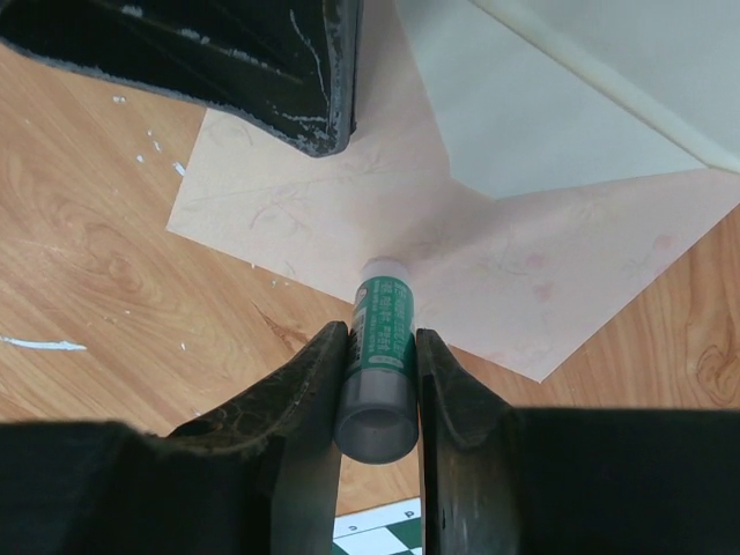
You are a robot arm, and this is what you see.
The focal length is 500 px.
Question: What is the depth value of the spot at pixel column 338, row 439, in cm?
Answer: 11.5 centimeters.

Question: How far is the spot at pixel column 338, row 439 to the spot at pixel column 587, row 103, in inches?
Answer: 4.5 inches.

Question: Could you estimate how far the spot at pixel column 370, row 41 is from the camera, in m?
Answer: 0.131 meters.

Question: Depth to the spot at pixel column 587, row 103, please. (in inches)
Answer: 5.5 inches.

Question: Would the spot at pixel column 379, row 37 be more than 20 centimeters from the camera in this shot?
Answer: No.

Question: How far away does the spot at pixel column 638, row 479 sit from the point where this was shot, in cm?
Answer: 3.0 centimeters.

